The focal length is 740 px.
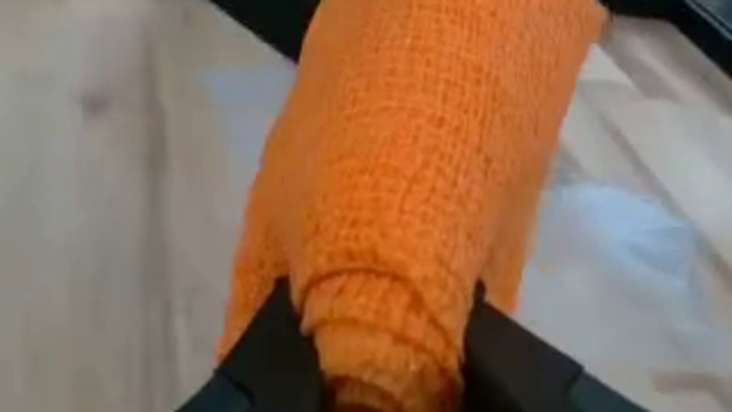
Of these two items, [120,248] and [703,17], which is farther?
[703,17]

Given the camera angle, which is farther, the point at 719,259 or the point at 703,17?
the point at 703,17

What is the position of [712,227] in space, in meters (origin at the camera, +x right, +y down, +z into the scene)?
(0.177, 0.011, 0.398)

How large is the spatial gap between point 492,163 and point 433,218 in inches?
0.64

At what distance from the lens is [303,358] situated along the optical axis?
0.255 feet

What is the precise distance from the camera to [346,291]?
0.08 m

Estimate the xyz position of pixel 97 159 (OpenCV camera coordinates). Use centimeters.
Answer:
(-11.5, -2.0, 30.7)

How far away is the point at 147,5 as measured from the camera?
0.41 metres

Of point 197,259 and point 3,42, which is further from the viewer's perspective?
point 3,42

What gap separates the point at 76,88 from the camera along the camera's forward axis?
33.9 cm

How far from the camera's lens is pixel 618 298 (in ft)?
1.10

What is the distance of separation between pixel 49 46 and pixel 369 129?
313 mm

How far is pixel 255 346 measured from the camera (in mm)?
80

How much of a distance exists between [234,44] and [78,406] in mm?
238

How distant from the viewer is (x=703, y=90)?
52.4 cm

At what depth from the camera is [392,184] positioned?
90mm

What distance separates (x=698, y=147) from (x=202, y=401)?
448mm

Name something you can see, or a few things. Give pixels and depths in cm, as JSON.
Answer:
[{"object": "rolled bandage", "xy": [438, 140], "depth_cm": 9.5}]
